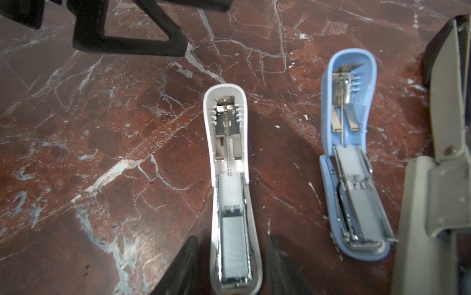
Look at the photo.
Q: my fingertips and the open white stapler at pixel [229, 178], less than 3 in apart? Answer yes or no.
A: yes
